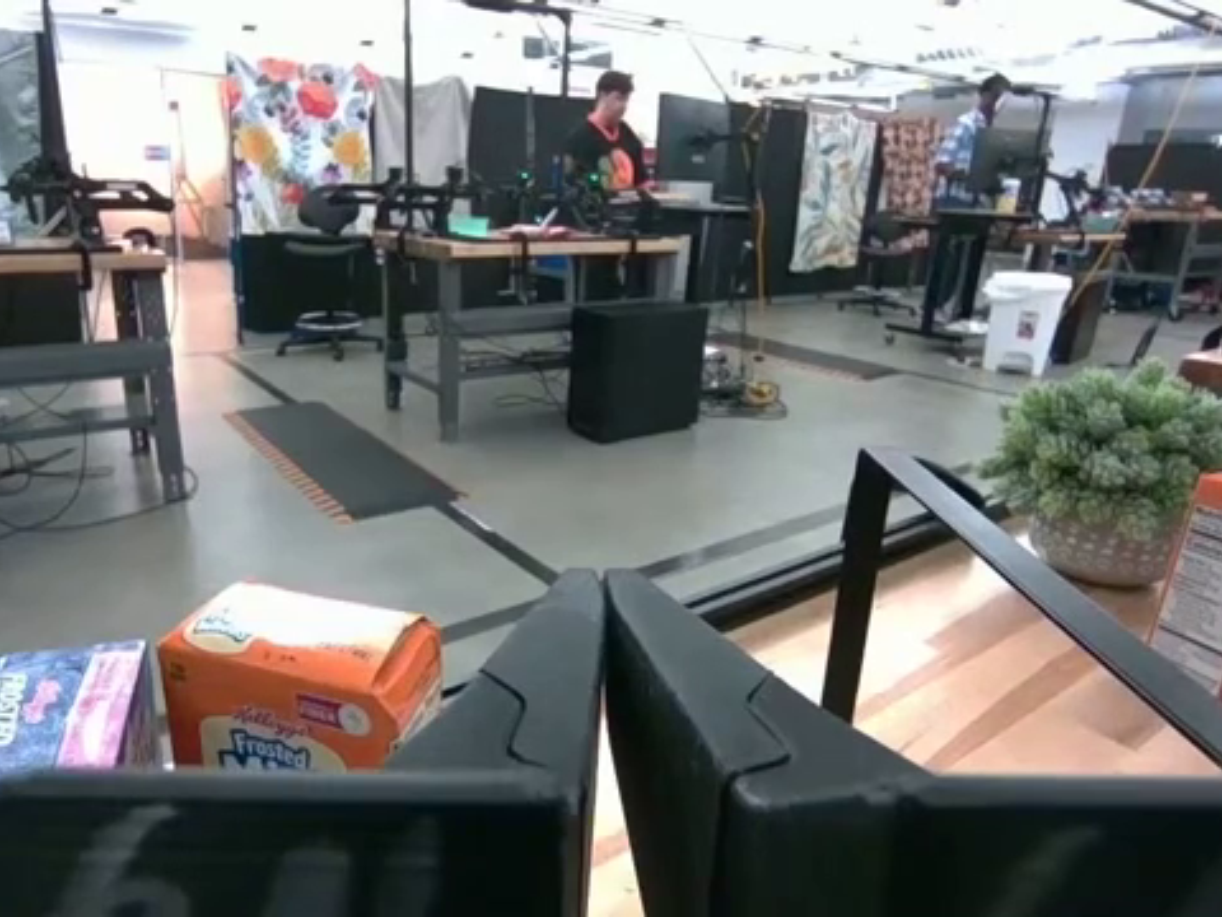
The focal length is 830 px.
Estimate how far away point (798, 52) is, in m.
5.353
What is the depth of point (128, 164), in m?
4.555
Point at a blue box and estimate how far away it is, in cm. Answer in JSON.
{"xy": [16, 739], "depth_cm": 19.2}
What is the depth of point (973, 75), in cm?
538.7
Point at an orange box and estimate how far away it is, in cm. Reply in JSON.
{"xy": [299, 686], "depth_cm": 22.6}
